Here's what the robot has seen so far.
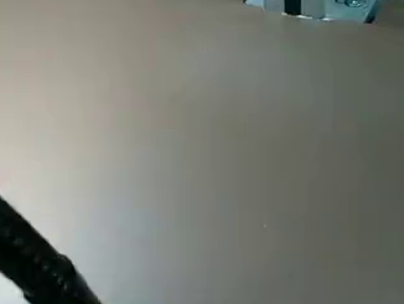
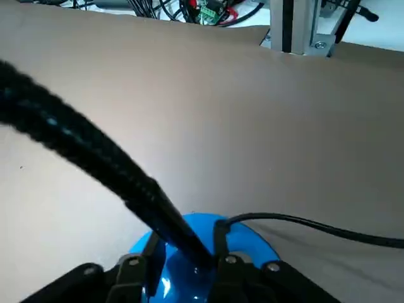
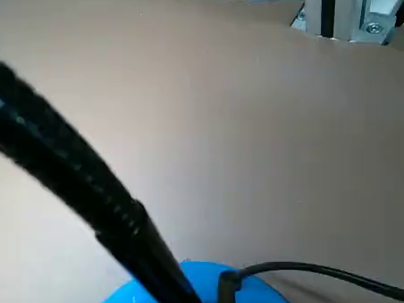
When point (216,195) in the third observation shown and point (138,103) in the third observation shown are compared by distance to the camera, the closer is point (216,195) in the third observation shown.
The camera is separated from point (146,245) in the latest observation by 2.8 inches.
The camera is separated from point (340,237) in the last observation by 7.4 inches.
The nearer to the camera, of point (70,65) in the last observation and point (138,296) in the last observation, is point (138,296) in the last observation.
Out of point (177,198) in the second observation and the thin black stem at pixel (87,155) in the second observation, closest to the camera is the thin black stem at pixel (87,155) in the second observation.
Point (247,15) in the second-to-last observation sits 13.8 inches from the camera.
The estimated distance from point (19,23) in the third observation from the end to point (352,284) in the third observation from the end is 11.7 inches.
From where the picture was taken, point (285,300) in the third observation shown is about 6.6 inches away.
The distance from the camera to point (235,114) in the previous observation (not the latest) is 9.9 inches.
